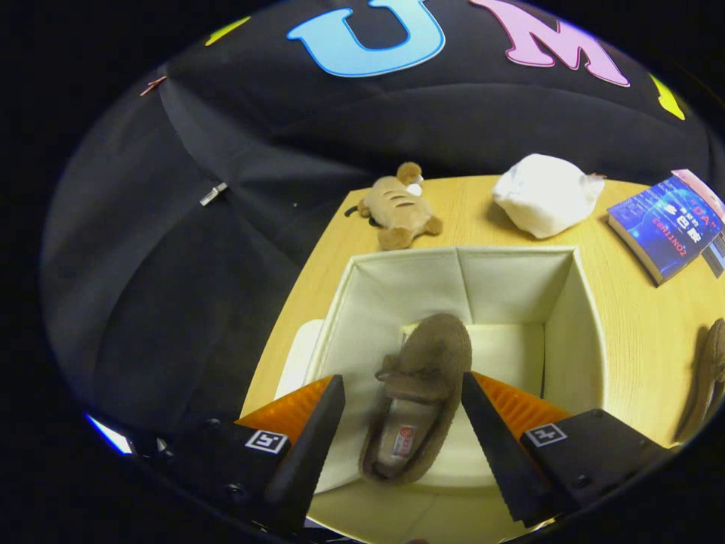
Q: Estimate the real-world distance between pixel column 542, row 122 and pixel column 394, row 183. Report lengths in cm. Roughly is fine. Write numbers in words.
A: thirty-nine centimetres
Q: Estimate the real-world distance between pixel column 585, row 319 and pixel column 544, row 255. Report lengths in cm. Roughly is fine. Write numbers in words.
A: seven centimetres
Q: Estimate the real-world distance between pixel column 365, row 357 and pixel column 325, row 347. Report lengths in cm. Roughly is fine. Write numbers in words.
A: six centimetres
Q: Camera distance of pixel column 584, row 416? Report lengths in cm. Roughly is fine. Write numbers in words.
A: five centimetres
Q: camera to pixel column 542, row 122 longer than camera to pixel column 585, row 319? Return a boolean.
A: true
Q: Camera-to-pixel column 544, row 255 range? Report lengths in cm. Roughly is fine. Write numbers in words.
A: fifteen centimetres
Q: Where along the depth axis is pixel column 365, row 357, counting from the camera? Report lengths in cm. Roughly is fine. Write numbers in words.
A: twenty-two centimetres
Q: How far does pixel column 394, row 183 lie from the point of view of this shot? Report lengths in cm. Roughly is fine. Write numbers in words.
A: fifty centimetres
